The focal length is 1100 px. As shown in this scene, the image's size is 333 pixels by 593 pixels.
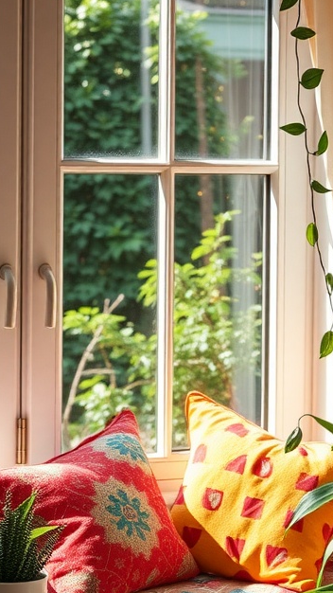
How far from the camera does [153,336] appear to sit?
2.79 m

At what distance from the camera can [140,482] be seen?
2491mm

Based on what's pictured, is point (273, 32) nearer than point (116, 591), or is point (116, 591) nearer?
point (116, 591)

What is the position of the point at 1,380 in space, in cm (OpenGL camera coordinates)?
(-40, -20, -265)

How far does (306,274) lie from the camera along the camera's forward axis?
112 inches

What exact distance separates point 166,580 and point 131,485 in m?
0.23

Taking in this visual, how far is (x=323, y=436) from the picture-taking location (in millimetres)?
2824

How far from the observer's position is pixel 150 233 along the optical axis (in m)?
2.77

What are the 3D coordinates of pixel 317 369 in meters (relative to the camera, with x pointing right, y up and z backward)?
(0.39, -0.19, -2.86)

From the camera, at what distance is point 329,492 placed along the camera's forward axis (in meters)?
2.09

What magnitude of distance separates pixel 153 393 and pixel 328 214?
631mm

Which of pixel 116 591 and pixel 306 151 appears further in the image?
pixel 306 151

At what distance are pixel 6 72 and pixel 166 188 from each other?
478 mm

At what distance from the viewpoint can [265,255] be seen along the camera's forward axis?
287cm

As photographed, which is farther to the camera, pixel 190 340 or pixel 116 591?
pixel 190 340

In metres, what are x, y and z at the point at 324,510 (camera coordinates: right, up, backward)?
(0.35, -0.48, -2.45)

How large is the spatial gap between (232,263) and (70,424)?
0.58m

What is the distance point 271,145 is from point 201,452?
2.66 feet

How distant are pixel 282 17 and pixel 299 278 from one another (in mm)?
661

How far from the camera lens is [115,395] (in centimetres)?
277

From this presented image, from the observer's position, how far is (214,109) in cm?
279
